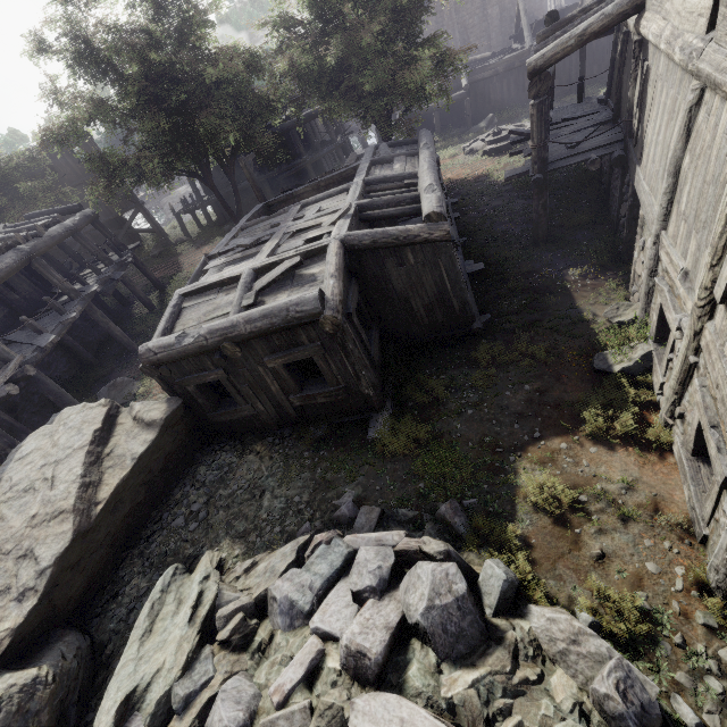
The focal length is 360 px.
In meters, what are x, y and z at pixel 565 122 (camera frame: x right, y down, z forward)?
(7.12, -8.53, 12.84)

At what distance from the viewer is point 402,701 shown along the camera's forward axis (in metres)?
3.57

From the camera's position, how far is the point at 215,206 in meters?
29.8

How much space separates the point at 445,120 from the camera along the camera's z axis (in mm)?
29156

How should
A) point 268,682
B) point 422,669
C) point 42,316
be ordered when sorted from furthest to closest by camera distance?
1. point 42,316
2. point 268,682
3. point 422,669

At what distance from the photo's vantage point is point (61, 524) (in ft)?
20.3

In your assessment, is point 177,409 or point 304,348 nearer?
point 304,348

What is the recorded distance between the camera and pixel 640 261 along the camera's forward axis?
777 centimetres

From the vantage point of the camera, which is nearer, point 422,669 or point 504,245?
point 422,669

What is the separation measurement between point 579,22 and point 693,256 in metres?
8.81

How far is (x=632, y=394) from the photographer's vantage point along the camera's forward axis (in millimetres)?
6625

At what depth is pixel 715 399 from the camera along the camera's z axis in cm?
435

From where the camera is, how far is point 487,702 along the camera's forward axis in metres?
3.69

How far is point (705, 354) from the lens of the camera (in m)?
4.54

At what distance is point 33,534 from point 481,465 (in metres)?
7.78

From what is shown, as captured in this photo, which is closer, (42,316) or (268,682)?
(268,682)

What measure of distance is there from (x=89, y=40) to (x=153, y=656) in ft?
76.3

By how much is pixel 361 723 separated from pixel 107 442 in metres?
7.22

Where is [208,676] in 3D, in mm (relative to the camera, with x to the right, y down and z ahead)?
(-1933, 3901, 4531)

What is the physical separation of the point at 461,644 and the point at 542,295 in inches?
329

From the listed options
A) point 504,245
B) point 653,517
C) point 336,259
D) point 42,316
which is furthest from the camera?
point 42,316

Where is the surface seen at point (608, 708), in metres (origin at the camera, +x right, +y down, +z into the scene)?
(2.32, 3.27, 3.45)

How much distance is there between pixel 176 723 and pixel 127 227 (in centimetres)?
3465
